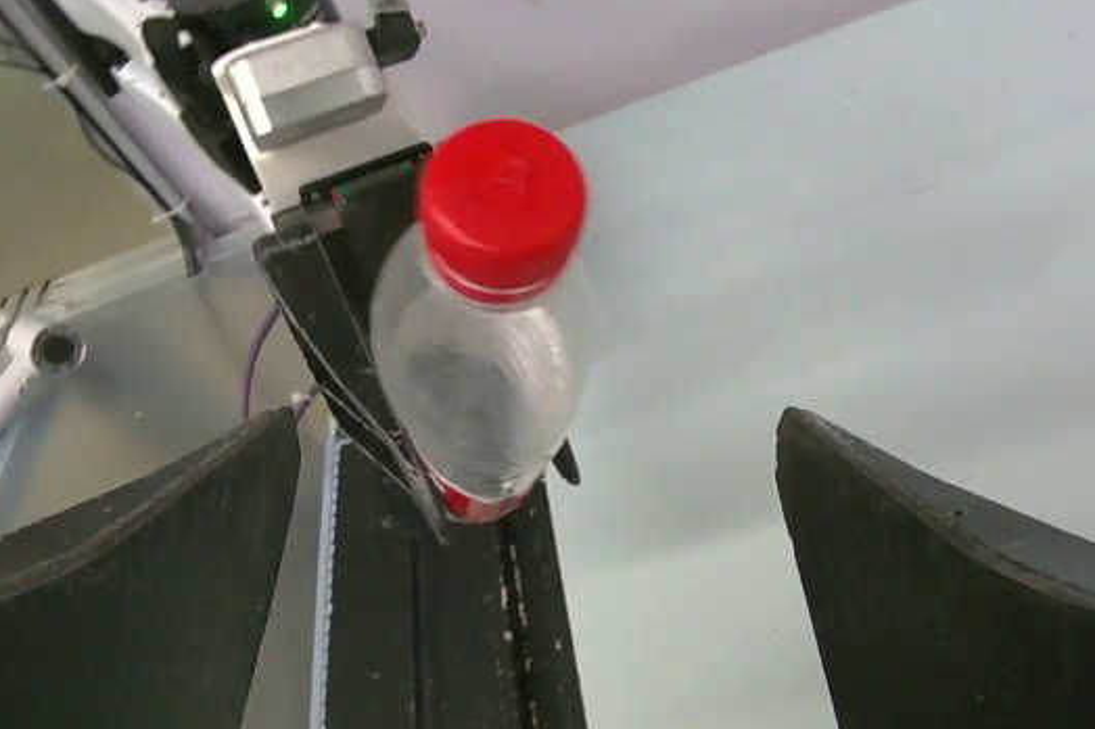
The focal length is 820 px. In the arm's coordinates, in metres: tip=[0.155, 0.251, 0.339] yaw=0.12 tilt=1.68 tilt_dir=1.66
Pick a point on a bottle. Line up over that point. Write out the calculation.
Bottle: pixel (483, 301)
Where the gripper would land: below the picture
Error right in the picture ≈ -0.010 m
Error up in the picture ≈ 0.031 m
Picture right, in the arm's axes = (cos(yaw), sin(yaw)) = (cos(0.12), sin(0.12)) = (0.993, 0.120)
Picture up, in the arm's axes = (-sin(yaw), cos(yaw)) = (-0.120, 0.993)
Move = error right · picture right + error up · picture up = -0.010 · (0.993, 0.120) + 0.031 · (-0.120, 0.993) = (-0.014, 0.030) m
Target = tip + move = (0.155, 0.251) + (-0.014, 0.030) = (0.141, 0.281) m
Length of the move = √((-0.014)² + 0.030²) = 0.033 m
Lined up before moving (within 0.02 m)? 0.033 ≥ 0.02, so no
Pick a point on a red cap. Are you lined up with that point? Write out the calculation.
Red cap: pixel (502, 201)
Where the gripper would land: below the picture
Error right in the picture ≈ 0.002 m
Error up in the picture ≈ 0.033 m
Picture right, in the arm's axes = (cos(yaw), sin(yaw)) = (cos(0.12), sin(0.12)) = (0.993, 0.120)
Picture up, in the arm's axes = (-sin(yaw), cos(yaw)) = (-0.120, 0.993)
Move = error right · picture right + error up · picture up = 0.002 · (0.993, 0.120) + 0.033 · (-0.120, 0.993) = (-0.002, 0.033) m
Target = tip + move = (0.155, 0.251) + (-0.002, 0.033) = (0.153, 0.284) m
Length of the move = √((-0.002)² + 0.033²) = 0.033 m
Lined up (within 0.02 m)? 0.033 ≥ 0.02, so no
